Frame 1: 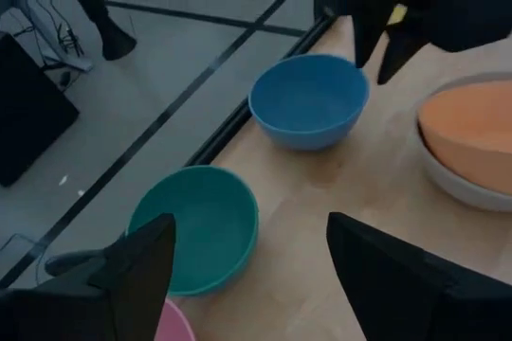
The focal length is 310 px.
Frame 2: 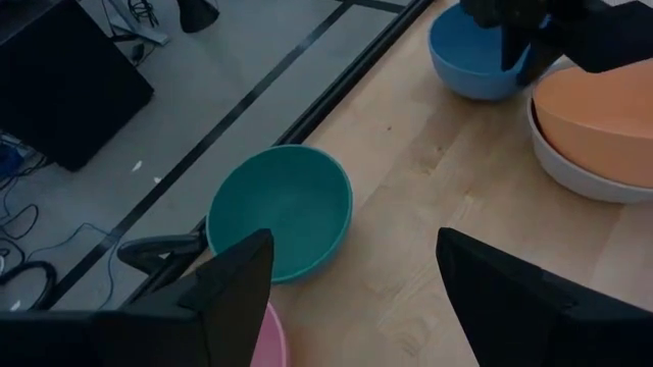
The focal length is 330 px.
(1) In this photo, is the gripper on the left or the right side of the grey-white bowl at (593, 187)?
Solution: left
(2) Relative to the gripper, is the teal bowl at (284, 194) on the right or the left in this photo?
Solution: left
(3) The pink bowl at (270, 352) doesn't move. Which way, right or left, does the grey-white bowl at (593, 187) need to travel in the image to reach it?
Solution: left
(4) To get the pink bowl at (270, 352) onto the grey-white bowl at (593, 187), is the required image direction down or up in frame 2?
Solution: up
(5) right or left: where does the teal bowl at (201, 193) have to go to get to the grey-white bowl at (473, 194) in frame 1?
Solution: right
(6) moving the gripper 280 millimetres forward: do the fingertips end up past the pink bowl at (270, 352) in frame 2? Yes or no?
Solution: yes
